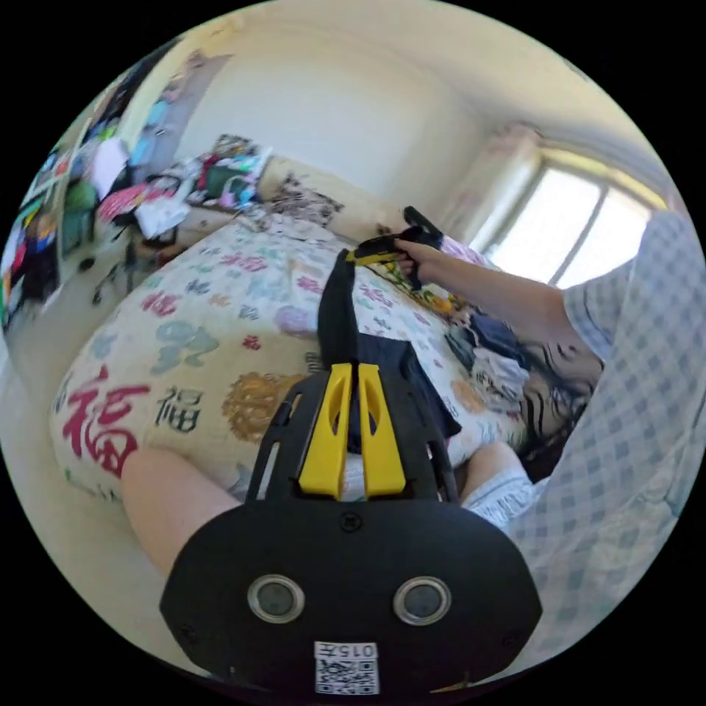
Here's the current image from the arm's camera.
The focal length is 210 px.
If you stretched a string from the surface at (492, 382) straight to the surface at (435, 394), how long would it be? Measured in 3D, the distance from the surface at (492, 382) to the surface at (435, 394) is 33.2 cm.
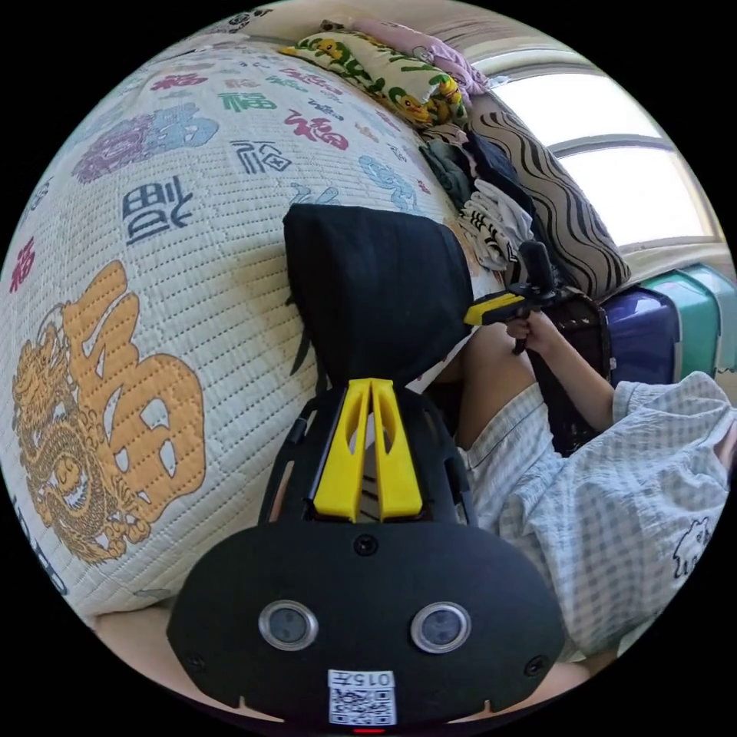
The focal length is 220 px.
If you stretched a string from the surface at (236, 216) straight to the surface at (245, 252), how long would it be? Measured in 3D, the distance from the surface at (236, 216) to the surface at (245, 252) is 3.7 cm.
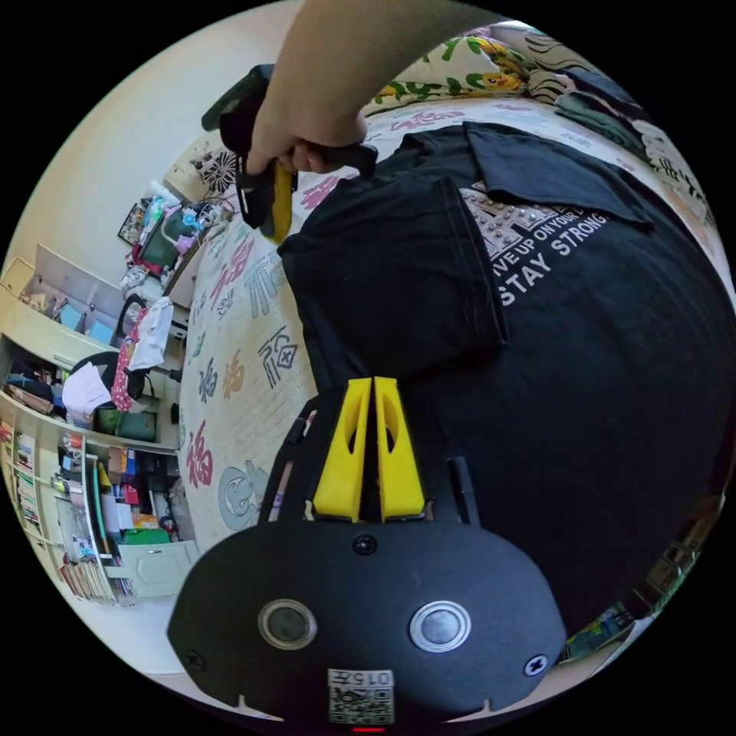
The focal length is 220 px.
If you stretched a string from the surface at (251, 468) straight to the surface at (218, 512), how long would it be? Measured in 3D, the distance from the surface at (251, 468) to the surface at (218, 512) is 11.8 cm.
